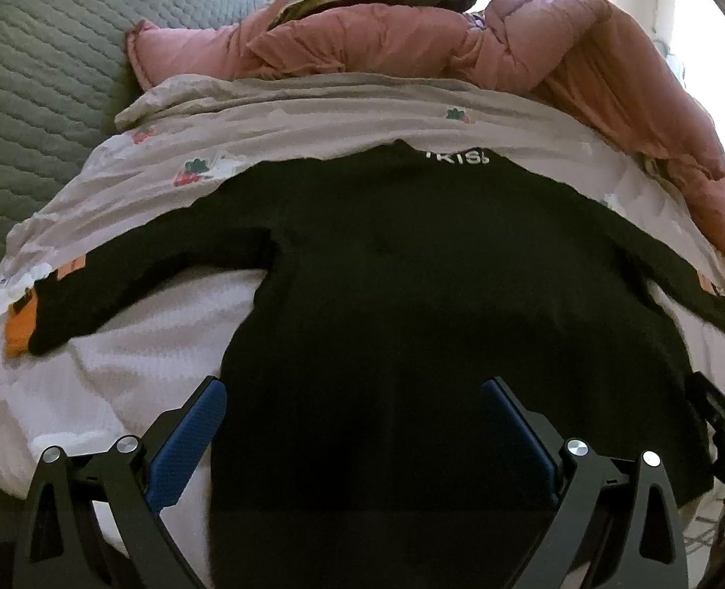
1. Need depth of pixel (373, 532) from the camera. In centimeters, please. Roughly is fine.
12 centimeters
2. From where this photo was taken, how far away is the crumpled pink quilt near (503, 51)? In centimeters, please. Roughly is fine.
43 centimeters
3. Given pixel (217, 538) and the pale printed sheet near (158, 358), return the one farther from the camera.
the pale printed sheet near (158, 358)
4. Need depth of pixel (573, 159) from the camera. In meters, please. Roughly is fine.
0.42 meters
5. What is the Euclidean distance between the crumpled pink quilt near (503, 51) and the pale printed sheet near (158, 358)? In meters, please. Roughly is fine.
0.73 meters
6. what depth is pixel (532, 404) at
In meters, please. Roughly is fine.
0.17 meters
